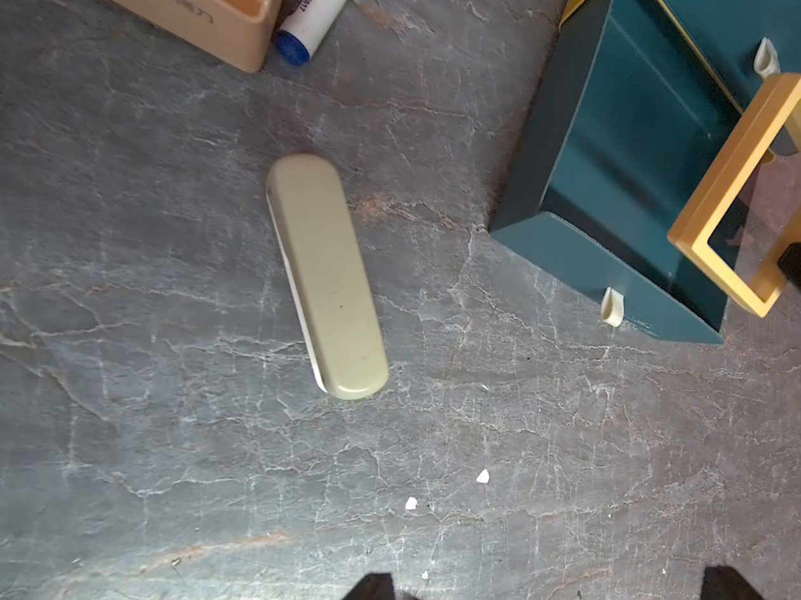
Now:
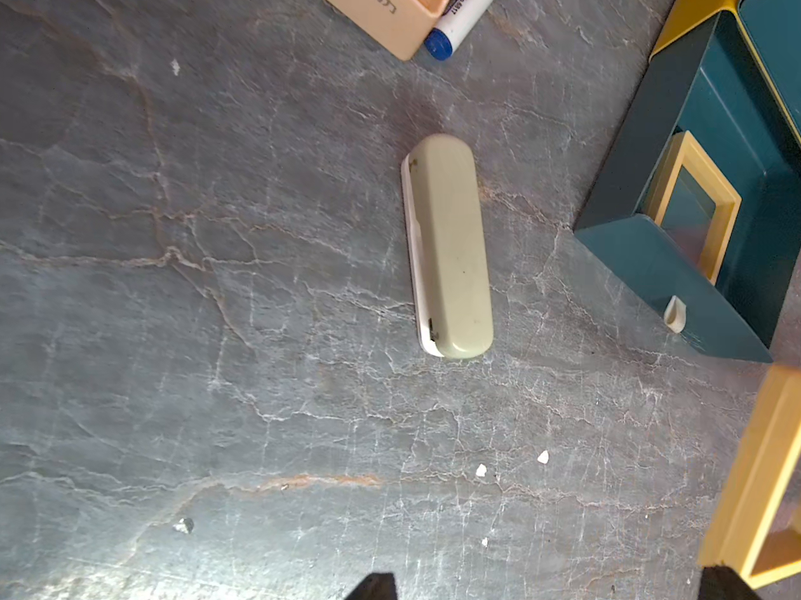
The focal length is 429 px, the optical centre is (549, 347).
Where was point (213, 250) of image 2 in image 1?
[42, 323]
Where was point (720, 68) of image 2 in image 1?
[642, 28]
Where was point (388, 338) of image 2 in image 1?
[279, 384]
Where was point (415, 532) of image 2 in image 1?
[341, 580]
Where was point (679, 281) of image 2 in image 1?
[609, 273]
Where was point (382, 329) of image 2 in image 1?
[270, 376]
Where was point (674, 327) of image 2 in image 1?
[611, 320]
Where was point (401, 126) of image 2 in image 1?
[260, 147]
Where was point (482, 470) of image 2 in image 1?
[412, 502]
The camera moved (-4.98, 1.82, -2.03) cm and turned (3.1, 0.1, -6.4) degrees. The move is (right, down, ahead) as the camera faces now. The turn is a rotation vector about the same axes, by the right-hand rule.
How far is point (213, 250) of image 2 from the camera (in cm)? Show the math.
Same point in image 1: (42, 323)
Lens distortion: small
Without the rotation = (42, 323) rotated by (-3.1, -0.1, 6.4) degrees = (47, 290)
Disparity in x = 47 - 213 = -166 px
Pixels from centre = 47 - 549 = -502 px
Depth = (focal length * move right - pixels from centre * move ahead) / disparity = (429 * (-4.98) - (-502) * (-2.03)) / (-166) = (-2136.42 - 1019.06) / (-166) = -3155.48 / (-166) = 19.0 cm
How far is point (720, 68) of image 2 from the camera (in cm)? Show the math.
Same point in image 1: (642, 28)
Lens distortion: small, but non-square pixels can throw off triangulation
Estimated depth ≈ 36.5 cm
